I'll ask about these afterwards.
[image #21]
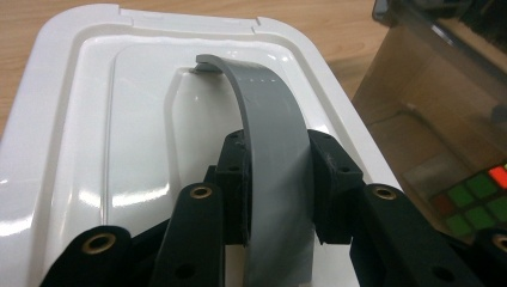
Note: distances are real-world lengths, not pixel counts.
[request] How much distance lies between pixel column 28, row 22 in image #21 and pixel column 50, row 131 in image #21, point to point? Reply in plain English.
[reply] About 10.6 in apart.
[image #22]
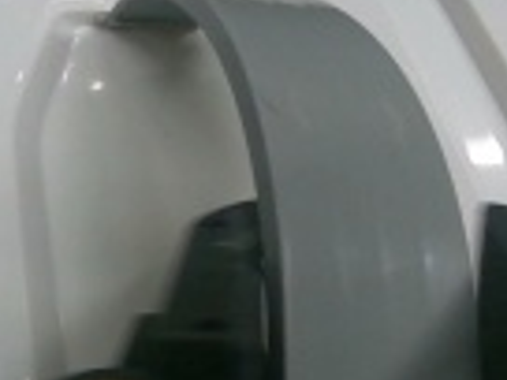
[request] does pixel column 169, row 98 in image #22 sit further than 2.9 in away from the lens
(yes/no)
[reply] Yes.
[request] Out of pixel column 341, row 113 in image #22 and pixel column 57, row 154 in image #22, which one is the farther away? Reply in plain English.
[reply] Pixel column 57, row 154 in image #22 is further.
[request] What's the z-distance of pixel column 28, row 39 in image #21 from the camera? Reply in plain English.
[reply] It's 10.1 in away.
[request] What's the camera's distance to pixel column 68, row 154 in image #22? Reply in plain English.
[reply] 5.3 in or so.
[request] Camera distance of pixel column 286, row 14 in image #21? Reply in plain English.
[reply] Estimated at 15.0 in.
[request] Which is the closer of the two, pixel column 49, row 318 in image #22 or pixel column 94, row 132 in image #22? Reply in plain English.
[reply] Pixel column 49, row 318 in image #22 is nearer.
